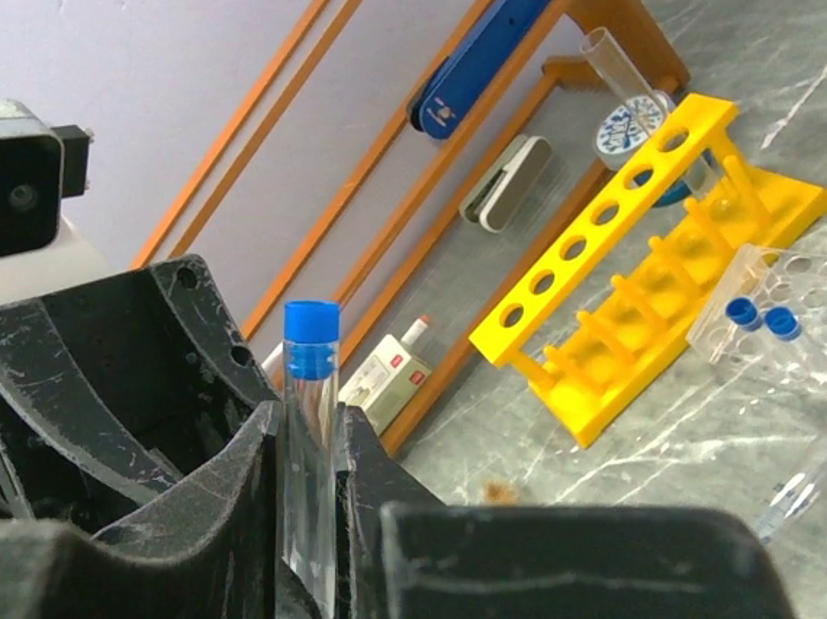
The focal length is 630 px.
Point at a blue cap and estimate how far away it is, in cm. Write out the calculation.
Position in the image: (312, 315)
Edge pixels: (284, 320), (339, 323)
Size in pixels = sqrt((339 - 284)^2 + (323 - 320)^2) = 55 px
Physical size: about 1.2 cm
Distance from the camera = focal length * physical size / size in pixels = 630 * 1.2 / 55 = 13.7 cm
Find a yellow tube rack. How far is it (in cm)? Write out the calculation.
Position in the image: (760, 206)
Edge pixels: (537, 393), (748, 164)
Size in pixels = sqrt((748 - 537)^2 + (393 - 164)^2) = 311 px
Physical size: about 21.2 cm
Distance from the camera = focal length * physical size / size in pixels = 630 * 21.2 / 311 = 42.9 cm
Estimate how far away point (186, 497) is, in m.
0.089
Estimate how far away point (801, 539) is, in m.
0.336
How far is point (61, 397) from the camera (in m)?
0.166
